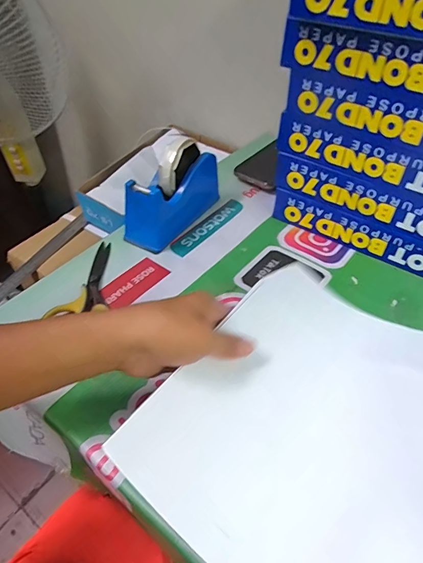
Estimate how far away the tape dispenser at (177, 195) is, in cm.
52.4
